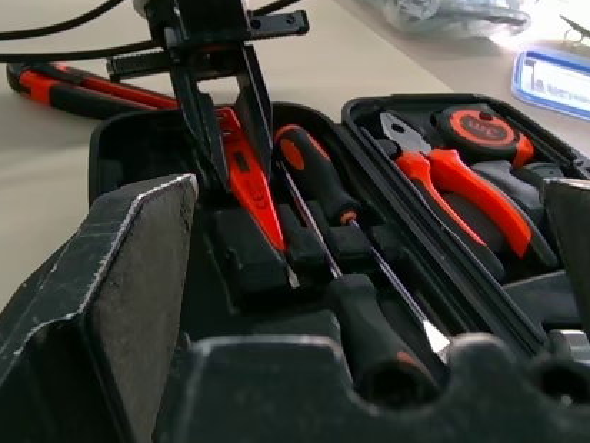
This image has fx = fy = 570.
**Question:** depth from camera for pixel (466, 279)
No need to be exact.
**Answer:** 0.25 meters

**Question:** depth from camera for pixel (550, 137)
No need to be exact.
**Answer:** 0.37 meters

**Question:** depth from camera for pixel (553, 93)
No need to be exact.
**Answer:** 0.49 meters

